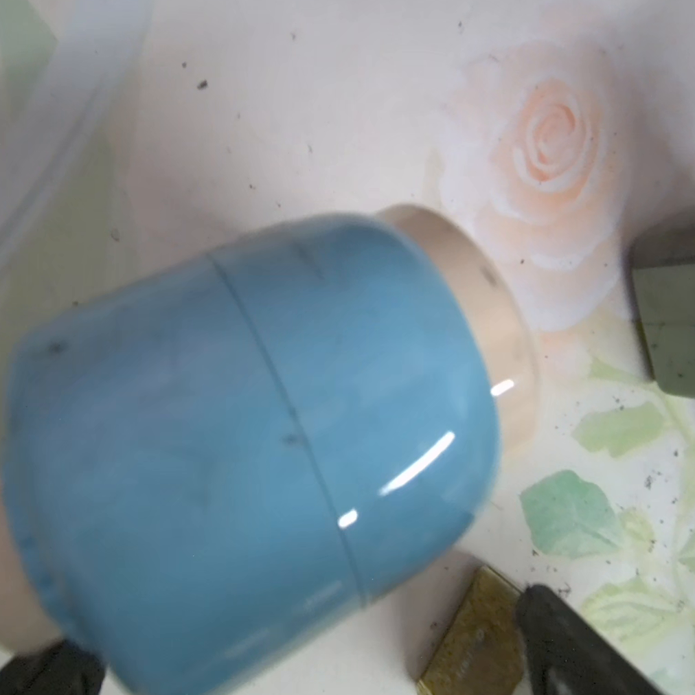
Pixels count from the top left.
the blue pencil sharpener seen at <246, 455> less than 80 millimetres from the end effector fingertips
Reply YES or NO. YES
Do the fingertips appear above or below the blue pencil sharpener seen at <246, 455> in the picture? below
